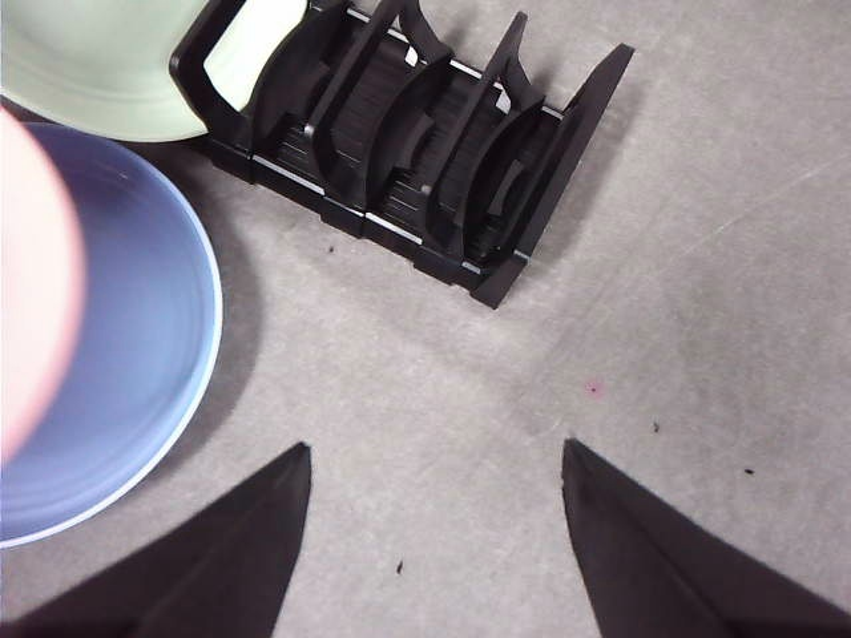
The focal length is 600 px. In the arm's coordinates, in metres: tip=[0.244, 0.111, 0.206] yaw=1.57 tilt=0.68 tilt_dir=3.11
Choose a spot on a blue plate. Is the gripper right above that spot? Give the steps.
Blue plate: at (134, 386)
Spot straight below the gripper: (424, 489)
Gap right in the image ≈ -0.140 m
Gap up in the image ≈ 0.046 m
Image right, in the arm's axes = (cos(yaw), sin(yaw)) = (cos(1.57), sin(1.57)) = (0.001, 1.000)
Image up, in the arm's axes = (-sin(yaw), cos(yaw)) = (-1.000, 0.001)
Move = gap right × image right + gap up × image up = -0.140 × (0.001, 1.000) + 0.046 × (-1.000, 0.001) = (-0.046, -0.140) m
New position = tip + move = (0.244, 0.111) + (-0.046, -0.140) = (0.198, -0.029) m
Distance to move = √((-0.046)² + (-0.140)²) = 0.147 m
Lined up (within 0.02 m)? 0.147 ≥ 0.02, so no
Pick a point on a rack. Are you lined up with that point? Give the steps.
Rack: at (432, 120)
Spot straight below the gripper: (424, 489)
Gap right in the image ≈ 0.001 m
Gap up in the image ≈ 0.195 m
Image right, in the arm's axes = (cos(yaw), sin(yaw)) = (cos(1.57), sin(1.57)) = (0.001, 1.000)
Image up, in the arm's axes = (-sin(yaw), cos(yaw)) = (-1.000, 0.001)
Move = gap right × image right + gap up × image up = 0.001 × (0.001, 1.000) + 0.195 × (-1.000, 0.001) = (-0.195, 0.001) m
New position = tip + move = (0.244, 0.111) + (-0.195, 0.001) = (0.049, 0.112) m
Distance to move = √((-0.195)² + 0.001²) = 0.195 m
Lined up (within 0.02 m)? 0.195 ≥ 0.02, so no
